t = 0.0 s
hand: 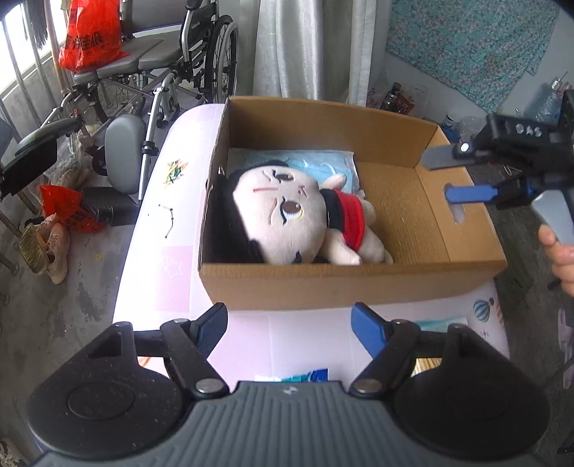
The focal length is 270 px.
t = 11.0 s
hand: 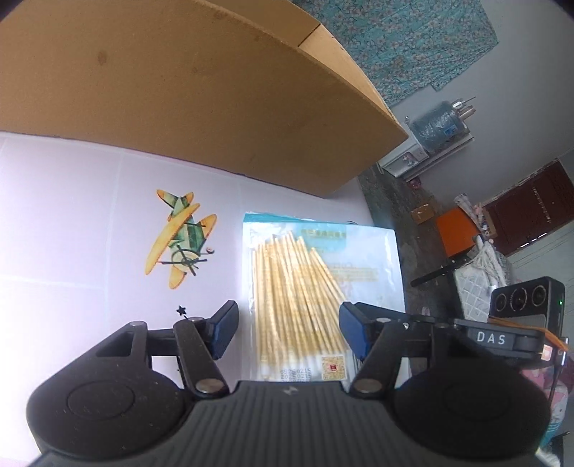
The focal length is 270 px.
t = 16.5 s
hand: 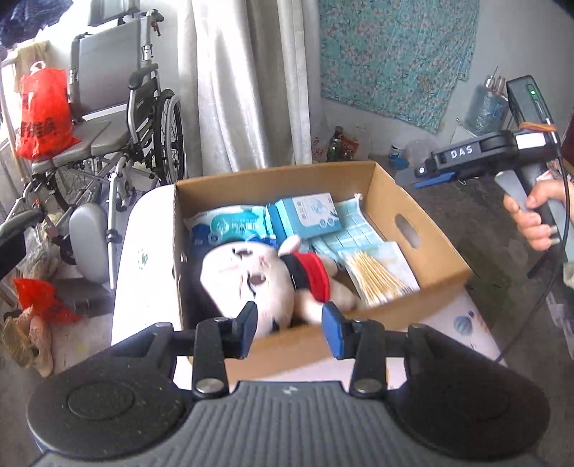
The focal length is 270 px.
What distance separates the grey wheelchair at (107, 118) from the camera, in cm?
about 83.9 cm
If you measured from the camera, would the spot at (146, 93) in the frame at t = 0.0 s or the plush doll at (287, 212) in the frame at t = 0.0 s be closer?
the plush doll at (287, 212) in the frame at t = 0.0 s
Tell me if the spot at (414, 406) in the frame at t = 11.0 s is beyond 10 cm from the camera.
no
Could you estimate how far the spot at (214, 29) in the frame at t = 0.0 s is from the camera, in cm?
about 78.1 cm
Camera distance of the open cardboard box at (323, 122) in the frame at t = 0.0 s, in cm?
about 41.1 cm
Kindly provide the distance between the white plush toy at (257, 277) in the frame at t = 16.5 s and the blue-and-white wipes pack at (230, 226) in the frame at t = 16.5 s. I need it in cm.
about 15.2 cm
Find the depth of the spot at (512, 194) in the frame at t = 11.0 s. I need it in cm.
about 257.1 cm
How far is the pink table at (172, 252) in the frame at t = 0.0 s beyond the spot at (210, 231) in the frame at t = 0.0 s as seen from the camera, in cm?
about 9.3 cm
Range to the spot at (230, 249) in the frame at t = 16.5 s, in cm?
about 32.6 cm
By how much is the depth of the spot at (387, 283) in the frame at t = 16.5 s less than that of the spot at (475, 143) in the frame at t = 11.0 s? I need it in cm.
154.3 cm
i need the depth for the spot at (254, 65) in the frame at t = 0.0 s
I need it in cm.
about 93.8 cm
